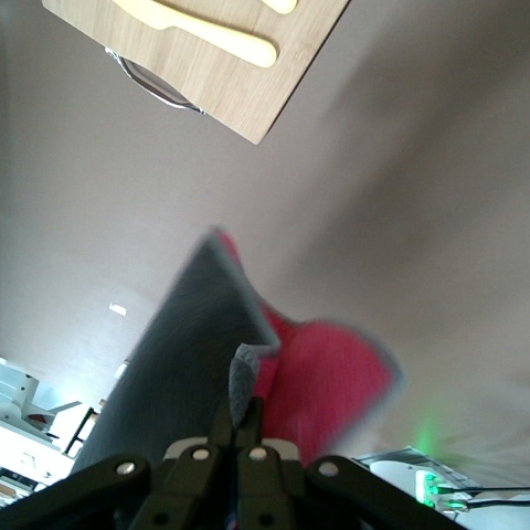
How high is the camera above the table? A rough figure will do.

38 centimetres

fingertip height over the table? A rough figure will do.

32 centimetres

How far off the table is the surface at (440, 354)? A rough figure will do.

0 centimetres

